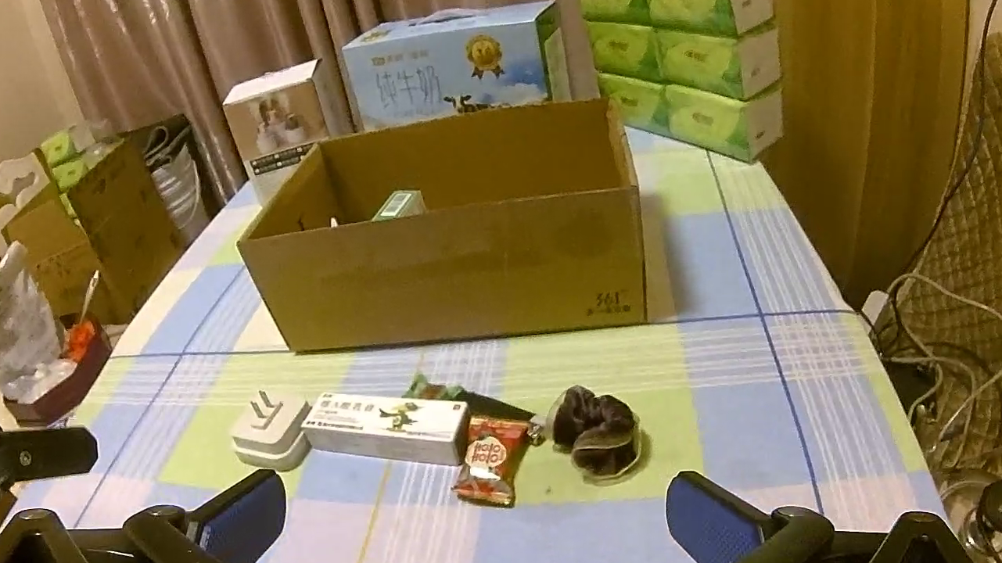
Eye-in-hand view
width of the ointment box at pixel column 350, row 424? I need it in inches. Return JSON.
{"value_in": 1.8}
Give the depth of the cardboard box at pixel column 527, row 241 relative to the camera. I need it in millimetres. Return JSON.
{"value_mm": 436}
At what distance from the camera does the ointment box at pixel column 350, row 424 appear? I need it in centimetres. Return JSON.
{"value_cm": 42.7}
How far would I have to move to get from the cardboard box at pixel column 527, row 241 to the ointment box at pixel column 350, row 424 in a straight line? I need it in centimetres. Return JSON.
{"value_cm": 19.0}
